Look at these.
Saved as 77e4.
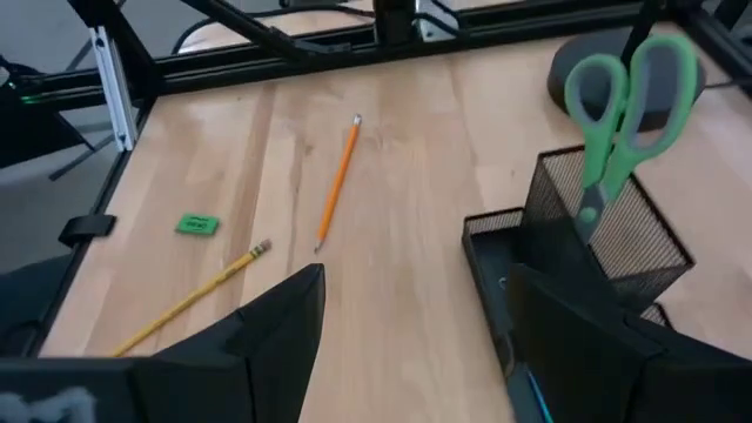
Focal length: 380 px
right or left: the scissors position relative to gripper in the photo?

right

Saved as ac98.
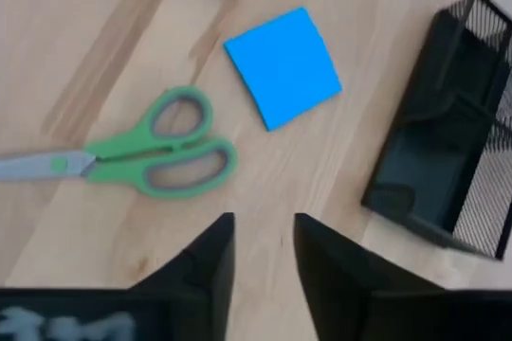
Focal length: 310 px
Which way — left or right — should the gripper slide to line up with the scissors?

left

